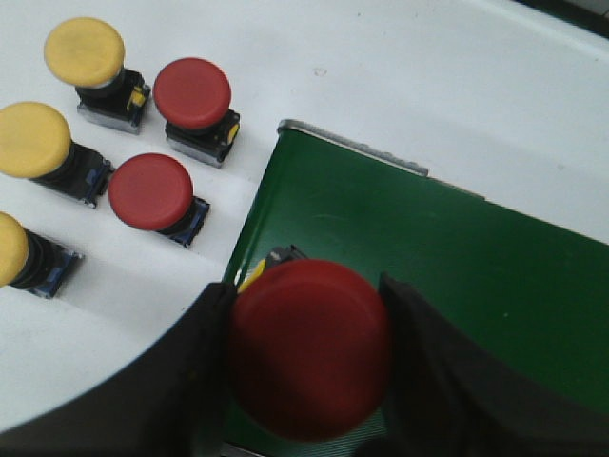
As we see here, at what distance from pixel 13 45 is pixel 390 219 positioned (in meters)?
0.27

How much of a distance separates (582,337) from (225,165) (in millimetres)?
221

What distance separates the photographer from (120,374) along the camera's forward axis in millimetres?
77

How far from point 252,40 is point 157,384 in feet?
0.95

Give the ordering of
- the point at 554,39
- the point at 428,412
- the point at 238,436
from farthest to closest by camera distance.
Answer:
1. the point at 554,39
2. the point at 238,436
3. the point at 428,412

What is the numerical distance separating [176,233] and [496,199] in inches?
8.25

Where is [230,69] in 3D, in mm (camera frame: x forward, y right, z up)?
(317, -51, 93)

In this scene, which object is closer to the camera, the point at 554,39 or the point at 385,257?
the point at 385,257

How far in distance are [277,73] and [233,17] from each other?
0.05 metres

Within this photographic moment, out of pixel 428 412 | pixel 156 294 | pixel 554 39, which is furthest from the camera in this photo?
pixel 554 39

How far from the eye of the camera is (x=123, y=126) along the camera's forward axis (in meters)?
0.29

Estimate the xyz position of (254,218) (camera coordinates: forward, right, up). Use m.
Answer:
(0.230, -0.025, -0.005)

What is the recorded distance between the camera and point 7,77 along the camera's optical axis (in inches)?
11.87

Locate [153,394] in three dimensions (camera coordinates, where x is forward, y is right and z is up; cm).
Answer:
(7.0, -2.3, -2.8)

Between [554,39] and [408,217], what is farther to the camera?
[554,39]

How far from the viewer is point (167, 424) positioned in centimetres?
6.7

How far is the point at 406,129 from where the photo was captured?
32.2 centimetres

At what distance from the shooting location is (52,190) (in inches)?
11.30

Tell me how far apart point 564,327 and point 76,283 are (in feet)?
0.88

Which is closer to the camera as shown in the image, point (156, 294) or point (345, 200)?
point (345, 200)

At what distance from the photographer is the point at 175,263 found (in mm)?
286

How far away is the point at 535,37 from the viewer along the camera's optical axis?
351 millimetres

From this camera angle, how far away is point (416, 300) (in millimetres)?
109
